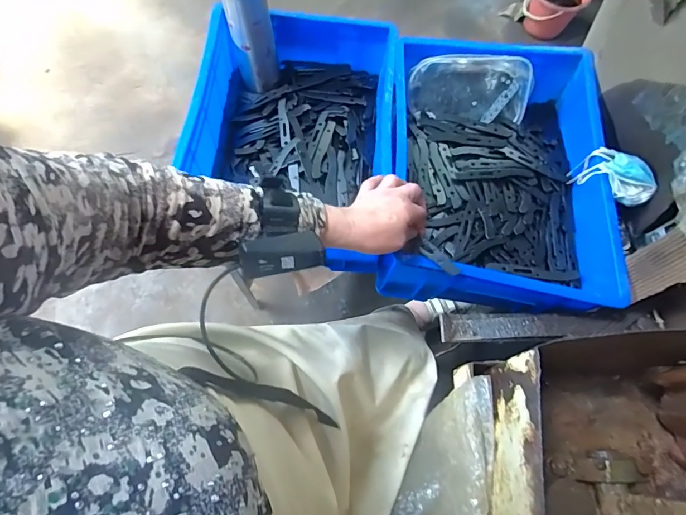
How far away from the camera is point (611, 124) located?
23.92 inches

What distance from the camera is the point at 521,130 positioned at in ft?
2.260

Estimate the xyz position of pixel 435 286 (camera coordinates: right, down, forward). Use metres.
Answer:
(0.131, 0.041, 0.589)

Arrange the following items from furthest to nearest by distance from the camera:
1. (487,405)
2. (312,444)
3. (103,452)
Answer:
(487,405), (312,444), (103,452)

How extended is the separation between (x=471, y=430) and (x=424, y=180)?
36.4 cm

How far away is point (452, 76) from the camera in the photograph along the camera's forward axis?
2.269 ft

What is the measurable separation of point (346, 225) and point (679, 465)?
0.533m

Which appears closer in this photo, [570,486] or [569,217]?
[570,486]

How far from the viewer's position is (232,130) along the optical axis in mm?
716

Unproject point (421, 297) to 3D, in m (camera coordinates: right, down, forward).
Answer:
(0.120, 0.060, 0.632)

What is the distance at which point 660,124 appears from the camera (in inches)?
20.57

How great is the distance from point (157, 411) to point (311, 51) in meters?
0.716

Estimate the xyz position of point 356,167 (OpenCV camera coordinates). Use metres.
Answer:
(0.022, -0.149, 0.693)

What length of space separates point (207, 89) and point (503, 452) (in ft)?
2.027

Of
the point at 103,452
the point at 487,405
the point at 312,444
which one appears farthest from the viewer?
the point at 487,405

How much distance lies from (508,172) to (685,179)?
0.754ft

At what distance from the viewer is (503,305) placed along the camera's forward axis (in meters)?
0.608

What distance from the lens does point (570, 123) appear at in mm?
674

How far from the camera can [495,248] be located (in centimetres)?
61.8

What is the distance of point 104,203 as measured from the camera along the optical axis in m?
0.268

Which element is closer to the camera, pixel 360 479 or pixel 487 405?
pixel 487 405

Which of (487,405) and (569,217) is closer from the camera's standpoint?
(487,405)

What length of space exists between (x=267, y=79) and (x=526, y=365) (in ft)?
1.956
